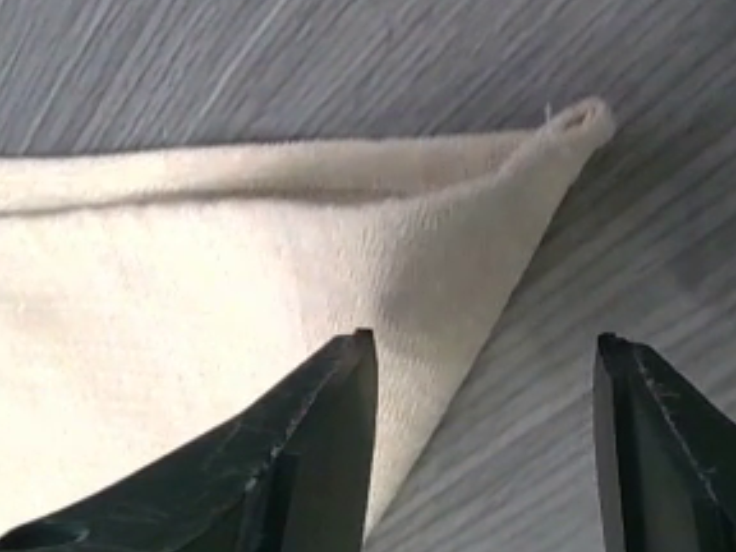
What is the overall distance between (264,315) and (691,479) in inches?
5.40

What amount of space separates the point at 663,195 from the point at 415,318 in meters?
0.054

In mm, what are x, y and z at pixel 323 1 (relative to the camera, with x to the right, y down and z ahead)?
(-8, -50, 183)

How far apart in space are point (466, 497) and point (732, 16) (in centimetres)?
10.7

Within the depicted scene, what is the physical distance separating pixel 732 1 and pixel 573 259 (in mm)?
50

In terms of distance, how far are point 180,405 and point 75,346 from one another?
3.6 centimetres

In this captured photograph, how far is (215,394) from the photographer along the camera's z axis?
0.770 ft

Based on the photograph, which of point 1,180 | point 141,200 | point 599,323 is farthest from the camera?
point 1,180

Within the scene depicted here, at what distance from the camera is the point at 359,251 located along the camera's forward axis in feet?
0.628

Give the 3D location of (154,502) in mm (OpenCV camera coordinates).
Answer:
(-18, 19, 88)

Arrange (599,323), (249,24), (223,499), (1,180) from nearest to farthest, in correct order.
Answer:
(223,499) → (599,323) → (249,24) → (1,180)

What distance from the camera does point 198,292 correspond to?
0.227 m

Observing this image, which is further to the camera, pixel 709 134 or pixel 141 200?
pixel 141 200

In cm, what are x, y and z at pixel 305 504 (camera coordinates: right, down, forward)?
(-0.6, 2.3, 10.2)

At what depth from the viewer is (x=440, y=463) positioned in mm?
201

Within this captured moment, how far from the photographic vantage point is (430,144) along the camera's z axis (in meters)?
0.177

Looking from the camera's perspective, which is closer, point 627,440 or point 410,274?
point 627,440

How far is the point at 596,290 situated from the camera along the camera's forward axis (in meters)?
0.166

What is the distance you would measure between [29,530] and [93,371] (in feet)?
0.610

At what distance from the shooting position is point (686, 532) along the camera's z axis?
85mm

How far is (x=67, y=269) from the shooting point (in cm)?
25.4

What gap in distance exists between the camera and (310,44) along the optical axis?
0.615 ft

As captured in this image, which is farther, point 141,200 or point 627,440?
point 141,200
